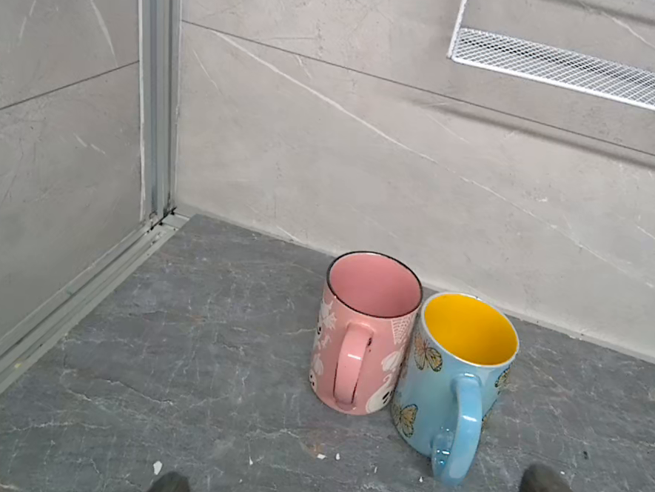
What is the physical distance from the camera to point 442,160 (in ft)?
1.967

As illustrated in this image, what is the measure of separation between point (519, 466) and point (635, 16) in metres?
0.427

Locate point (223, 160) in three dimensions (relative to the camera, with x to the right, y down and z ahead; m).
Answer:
(-0.139, -0.112, 0.688)

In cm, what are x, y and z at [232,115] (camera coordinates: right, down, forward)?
(-12.3, -16.2, 65.4)

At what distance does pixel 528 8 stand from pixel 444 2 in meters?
0.087

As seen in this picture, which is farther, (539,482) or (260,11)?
(260,11)

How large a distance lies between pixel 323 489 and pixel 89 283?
1.174ft

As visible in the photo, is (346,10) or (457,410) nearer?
(457,410)

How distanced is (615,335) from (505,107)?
0.324 meters

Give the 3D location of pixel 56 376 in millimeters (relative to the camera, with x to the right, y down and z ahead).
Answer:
(-234, 104, 454)

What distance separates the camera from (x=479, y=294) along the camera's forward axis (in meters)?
0.668

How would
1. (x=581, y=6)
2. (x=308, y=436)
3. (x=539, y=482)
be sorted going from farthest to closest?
(x=581, y=6) > (x=308, y=436) > (x=539, y=482)

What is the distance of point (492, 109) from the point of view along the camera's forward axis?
0.555 m

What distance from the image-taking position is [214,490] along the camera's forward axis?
39.5 centimetres

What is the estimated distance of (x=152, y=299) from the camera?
0.549 meters

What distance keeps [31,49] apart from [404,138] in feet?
1.289

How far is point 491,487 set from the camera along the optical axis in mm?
432

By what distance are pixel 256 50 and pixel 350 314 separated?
1.172 ft

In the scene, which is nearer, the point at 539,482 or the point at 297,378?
the point at 539,482

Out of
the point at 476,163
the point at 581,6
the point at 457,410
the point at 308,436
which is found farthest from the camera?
the point at 476,163

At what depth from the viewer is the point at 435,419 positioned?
41.0 centimetres

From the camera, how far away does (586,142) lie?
0.542m

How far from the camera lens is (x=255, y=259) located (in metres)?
0.637
